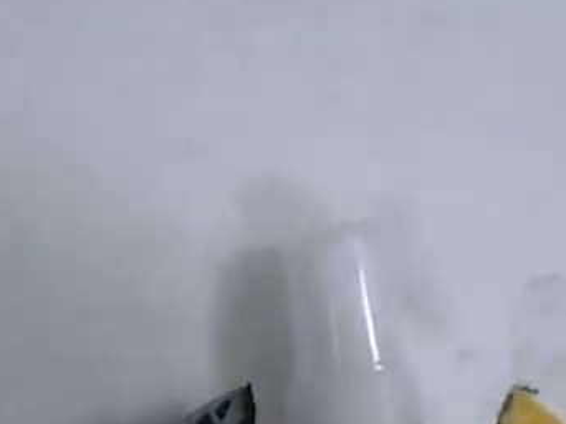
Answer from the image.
**What's the as-the-crow-flies distance from the table located at (35, 121) to the spot at pixel (407, 219)?**
9 cm.

**what depth is the table located at (35, 121) at**
16 cm.

**What's the depth to the spot at pixel (407, 219)?**
18 cm.

**What distance separates the spot at pixel (215, 250) from the spot at pixel (164, 373)?**
3 cm.

**What's the distance from my viewpoint to the spot at pixel (215, 250)?**
16 cm.

